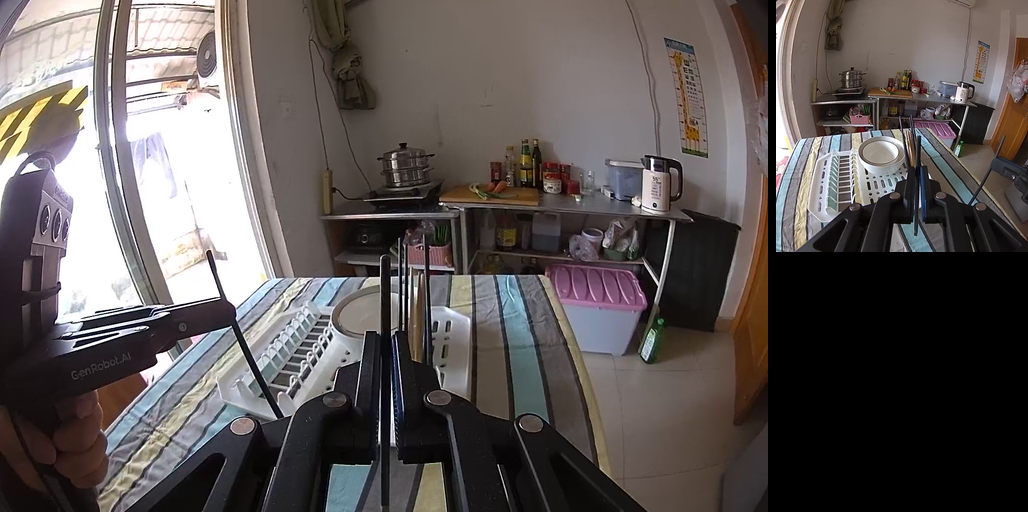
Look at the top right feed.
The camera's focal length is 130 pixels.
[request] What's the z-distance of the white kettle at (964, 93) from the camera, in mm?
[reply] 1270 millimetres
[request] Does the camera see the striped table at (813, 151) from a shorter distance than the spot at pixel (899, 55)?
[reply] yes
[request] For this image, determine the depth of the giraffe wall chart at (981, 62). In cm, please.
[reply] 151.9 centimetres
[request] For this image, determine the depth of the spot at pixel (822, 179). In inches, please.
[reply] 13.6 inches
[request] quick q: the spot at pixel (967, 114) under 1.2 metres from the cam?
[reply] no
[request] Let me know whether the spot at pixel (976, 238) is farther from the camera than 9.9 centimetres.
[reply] no
